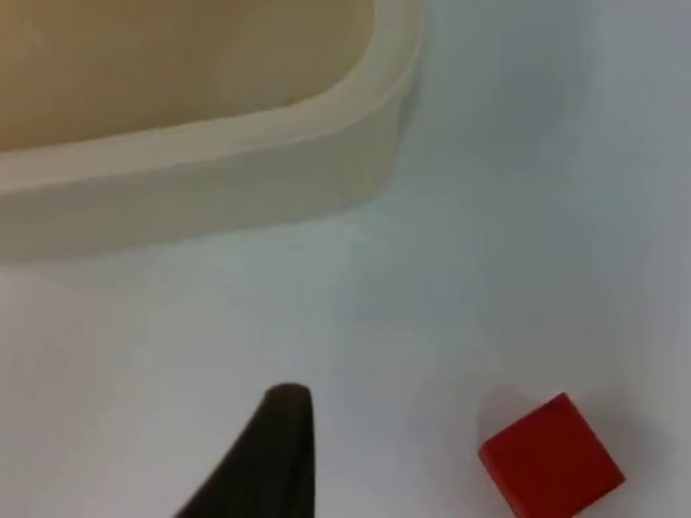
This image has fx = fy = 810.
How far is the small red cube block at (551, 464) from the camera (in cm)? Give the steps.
Real span ≈ 5.1 cm
Edges: (505, 495), (595, 436)
Span in pixels = √((595 − 505)² + (495 − 436)²) = 108 px
Depth = focal length × real span / span in pixels = 810 × 5.1 / 108 = 38.2 cm
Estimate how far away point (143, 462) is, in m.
0.455
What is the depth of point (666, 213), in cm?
48.5
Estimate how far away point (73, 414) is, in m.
0.469
